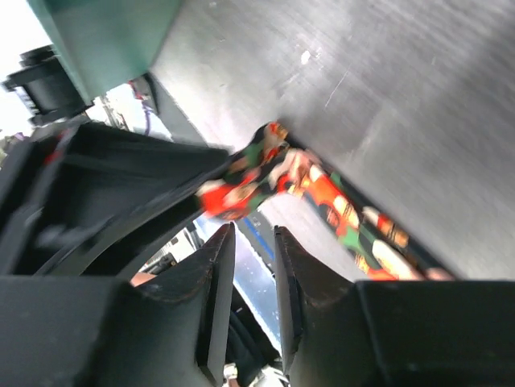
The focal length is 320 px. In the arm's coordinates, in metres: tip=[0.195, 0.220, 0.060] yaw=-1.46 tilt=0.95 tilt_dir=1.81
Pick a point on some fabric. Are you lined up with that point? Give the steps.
Fabric: pixel (274, 165)
Going straight down, the gripper lands at: (330, 182)
Gap right in the image ≈ -0.030 m
Gap up in the image ≈ -0.006 m, after correcting for the viewing angle (in raw pixels, the point is above the landing spot)
Image right, in the arm's axes = (cos(yaw), sin(yaw)) = (cos(-1.46), sin(-1.46)) = (0.111, -0.994)
Image up, in the arm's axes = (-sin(yaw), cos(yaw)) = (0.994, 0.111)
Move = gap right × image right + gap up × image up = -0.030 × (0.111, -0.994) + (-0.006) × (0.994, 0.111) = (-0.009, 0.029) m
Target = tip + move = (0.195, 0.220) + (-0.009, 0.029) = (0.186, 0.249) m
Distance to move = √((-0.009)² + 0.029²) = 0.030 m
Lined up (within 0.02 m)? 0.030 ≥ 0.02, so no
